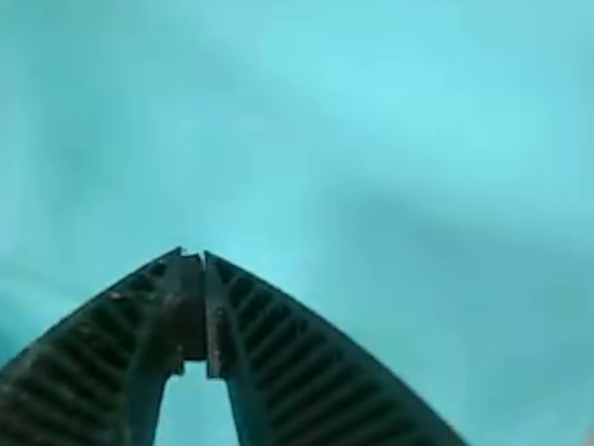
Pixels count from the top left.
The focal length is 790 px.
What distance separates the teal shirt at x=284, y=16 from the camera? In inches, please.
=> ~6.3 in.
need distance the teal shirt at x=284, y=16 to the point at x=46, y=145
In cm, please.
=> ~5.8 cm.
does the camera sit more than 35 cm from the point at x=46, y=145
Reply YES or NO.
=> NO.
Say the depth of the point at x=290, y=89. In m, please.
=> ~0.165 m.
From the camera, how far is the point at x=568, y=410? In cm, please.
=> ~19.4 cm.
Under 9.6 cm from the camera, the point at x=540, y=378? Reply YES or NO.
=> NO.
